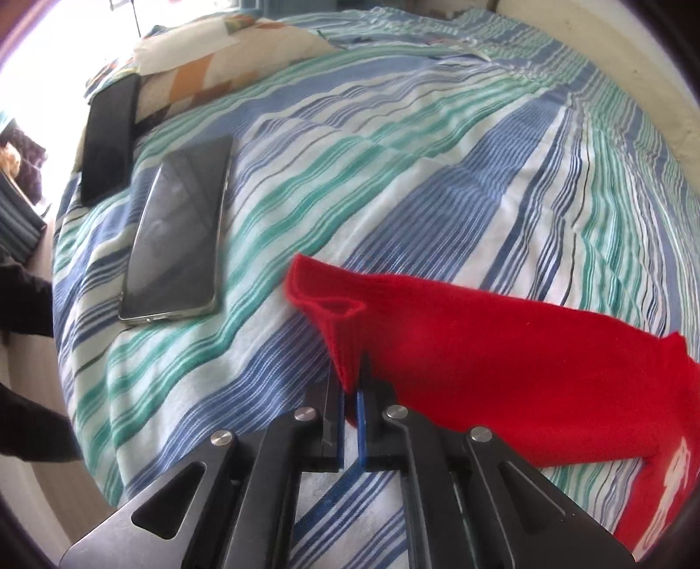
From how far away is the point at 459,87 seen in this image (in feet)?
0.77

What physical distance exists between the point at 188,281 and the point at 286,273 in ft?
0.16

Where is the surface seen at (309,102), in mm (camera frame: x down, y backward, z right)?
(-154, -182, -29)

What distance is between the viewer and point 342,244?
0.404 feet

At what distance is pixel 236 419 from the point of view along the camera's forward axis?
8.8 centimetres

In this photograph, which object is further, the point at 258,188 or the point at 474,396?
the point at 258,188

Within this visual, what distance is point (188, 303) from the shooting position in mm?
109

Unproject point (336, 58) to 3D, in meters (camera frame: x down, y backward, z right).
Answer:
(-0.285, -0.242, -0.010)

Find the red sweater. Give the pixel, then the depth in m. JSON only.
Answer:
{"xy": [503, 363], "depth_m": 0.100}

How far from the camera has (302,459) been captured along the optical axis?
0.199 ft

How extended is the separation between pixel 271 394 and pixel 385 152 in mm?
150

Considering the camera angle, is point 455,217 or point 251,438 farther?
point 455,217

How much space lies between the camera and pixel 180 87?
0.642ft

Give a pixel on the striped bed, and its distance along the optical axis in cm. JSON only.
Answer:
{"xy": [394, 184], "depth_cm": 14.2}

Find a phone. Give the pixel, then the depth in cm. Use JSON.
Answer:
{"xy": [177, 234], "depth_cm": 12.7}

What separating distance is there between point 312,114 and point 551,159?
23.0 centimetres

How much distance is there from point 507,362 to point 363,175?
0.401 feet

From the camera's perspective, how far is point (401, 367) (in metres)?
0.10

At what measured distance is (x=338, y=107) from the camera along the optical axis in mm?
179

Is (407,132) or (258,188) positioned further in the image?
(407,132)
